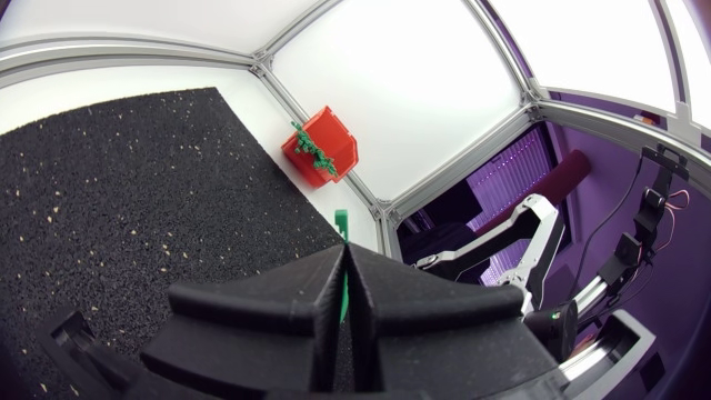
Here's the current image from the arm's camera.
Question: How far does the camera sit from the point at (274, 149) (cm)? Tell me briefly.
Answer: The camera is separated from the point at (274, 149) by 54.7 cm.

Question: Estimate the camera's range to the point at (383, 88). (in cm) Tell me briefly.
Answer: The point at (383, 88) lies at roughly 78.6 cm from the camera.

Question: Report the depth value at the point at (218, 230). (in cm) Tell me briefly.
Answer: Seen from the camera, the point at (218, 230) lies at a depth of 26.1 cm.

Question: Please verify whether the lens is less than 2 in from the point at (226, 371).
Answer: Yep

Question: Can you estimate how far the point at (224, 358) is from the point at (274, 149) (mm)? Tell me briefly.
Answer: The estimated distance from the point at (224, 358) to the point at (274, 149) is 545 mm.

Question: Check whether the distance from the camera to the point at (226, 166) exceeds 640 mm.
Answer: Nope

